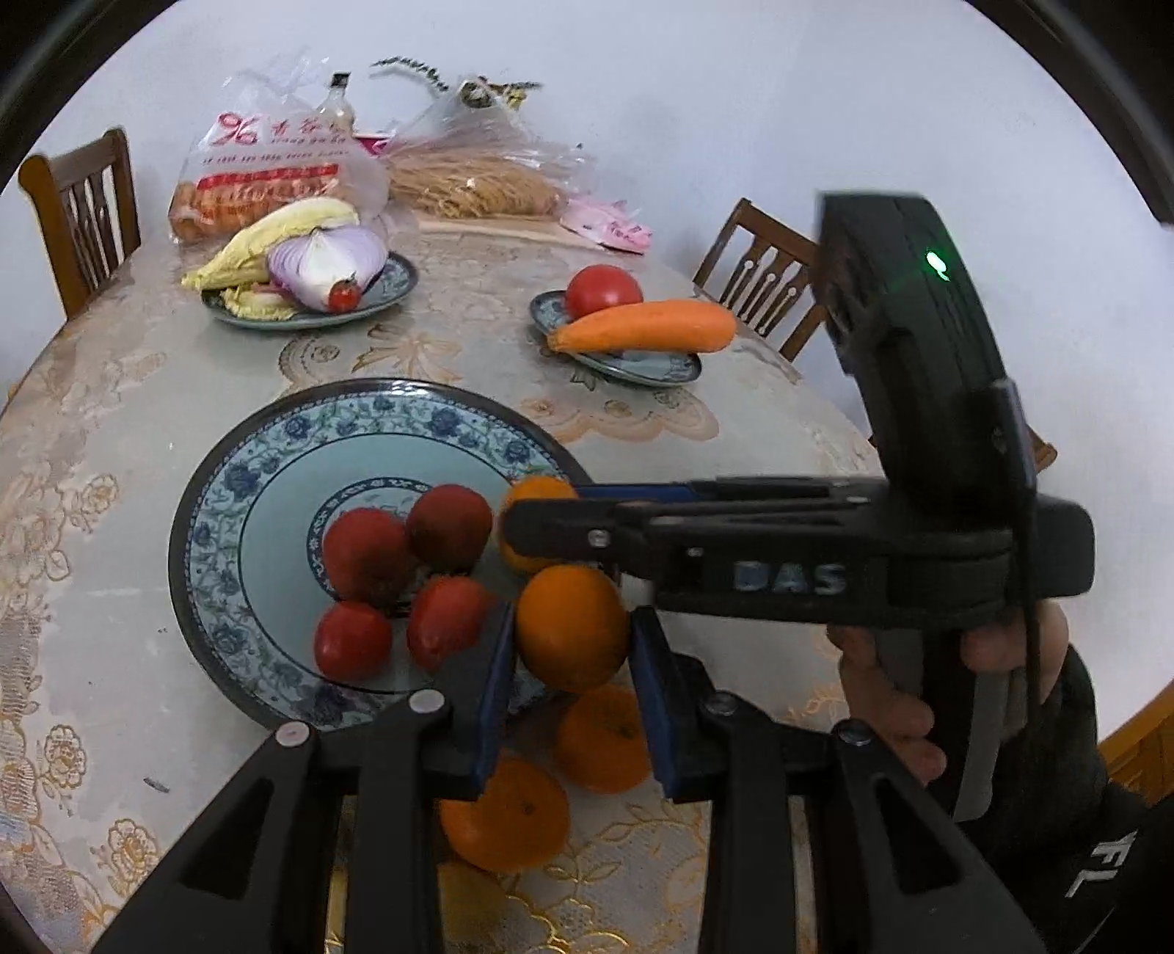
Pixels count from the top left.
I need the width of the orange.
2.9 cm
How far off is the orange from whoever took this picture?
10.6 cm
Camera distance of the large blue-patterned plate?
14.3 cm
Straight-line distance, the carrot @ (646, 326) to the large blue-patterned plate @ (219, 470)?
27.3 cm
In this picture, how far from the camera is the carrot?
29.6 cm
